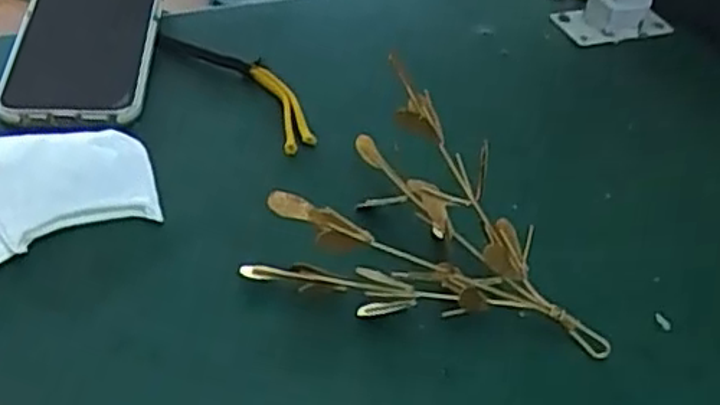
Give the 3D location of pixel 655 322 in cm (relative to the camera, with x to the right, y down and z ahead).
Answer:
(14.4, 5.8, 40.7)

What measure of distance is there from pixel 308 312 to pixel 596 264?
147 millimetres

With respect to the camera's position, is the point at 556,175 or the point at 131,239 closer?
the point at 131,239

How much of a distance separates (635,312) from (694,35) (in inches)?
11.20

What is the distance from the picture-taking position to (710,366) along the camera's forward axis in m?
0.395

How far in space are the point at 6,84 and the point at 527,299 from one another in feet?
1.003

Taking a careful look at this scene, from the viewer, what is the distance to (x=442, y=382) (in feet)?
1.238

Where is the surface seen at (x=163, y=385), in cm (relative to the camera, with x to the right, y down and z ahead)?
(-8.9, 8.3, 37.5)

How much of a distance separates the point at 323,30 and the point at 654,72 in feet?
0.748

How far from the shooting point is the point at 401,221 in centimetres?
42.9

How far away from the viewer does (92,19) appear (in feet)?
1.671

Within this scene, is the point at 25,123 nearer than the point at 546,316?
No

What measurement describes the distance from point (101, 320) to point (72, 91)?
14.4 centimetres

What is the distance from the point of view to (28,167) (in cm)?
42.0

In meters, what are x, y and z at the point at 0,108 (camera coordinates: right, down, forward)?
(-0.197, -0.051, 0.452)

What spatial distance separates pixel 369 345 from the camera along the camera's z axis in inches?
15.30

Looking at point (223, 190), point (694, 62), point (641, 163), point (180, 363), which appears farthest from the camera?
point (694, 62)

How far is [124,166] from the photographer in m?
0.430

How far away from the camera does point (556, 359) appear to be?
1.275ft

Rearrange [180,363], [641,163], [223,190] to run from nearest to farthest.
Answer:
[180,363] → [223,190] → [641,163]

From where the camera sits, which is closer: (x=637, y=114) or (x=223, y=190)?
(x=223, y=190)

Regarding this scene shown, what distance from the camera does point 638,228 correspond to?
0.446 metres

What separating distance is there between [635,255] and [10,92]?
13.76 inches
